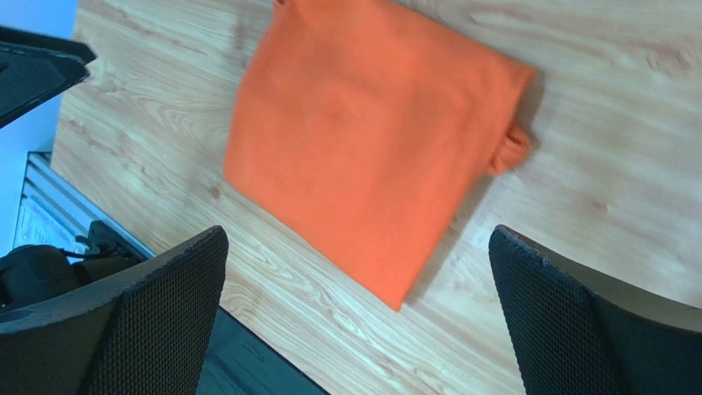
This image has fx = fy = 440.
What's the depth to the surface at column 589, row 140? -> 29.1 centimetres.
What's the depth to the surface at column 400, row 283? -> 34.4 centimetres.
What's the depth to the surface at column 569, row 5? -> 29.0 centimetres.
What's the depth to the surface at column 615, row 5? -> 27.6 centimetres.
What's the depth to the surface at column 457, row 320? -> 35.1 centimetres.
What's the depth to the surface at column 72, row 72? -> 24.0 centimetres.
